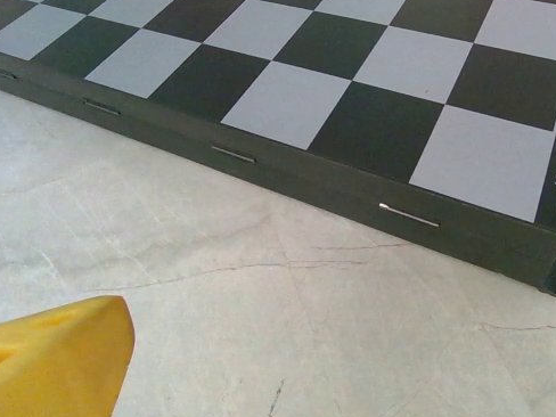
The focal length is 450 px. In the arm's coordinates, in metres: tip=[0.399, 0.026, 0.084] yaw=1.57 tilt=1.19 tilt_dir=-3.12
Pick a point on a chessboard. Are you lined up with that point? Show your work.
Chessboard: at (413, 79)
Where the gripper would land if lowered vertically: (369, 401)
Offset right in the image ≈ 0.024 m
Offset up in the image ≈ 0.108 m
Image right, in the arm's axes = (cos(yaw), sin(yaw)) = (cos(1.57), sin(1.57)) = (0.001, 1.000)
Image up, in the arm's axes = (-sin(yaw), cos(yaw)) = (-1.000, 0.001)
Move = offset right × image right + offset up × image up = 0.024 × (0.001, 1.000) + 0.108 × (-1.000, 0.001) = (-0.108, 0.024) m
New position = tip + move = (0.399, 0.026) + (-0.108, 0.024) = (0.291, 0.050) m
Distance to move = √((-0.108)² + 0.024²) = 0.111 m
Lined up (within 0.02 m)? 0.111 ≥ 0.02, so no
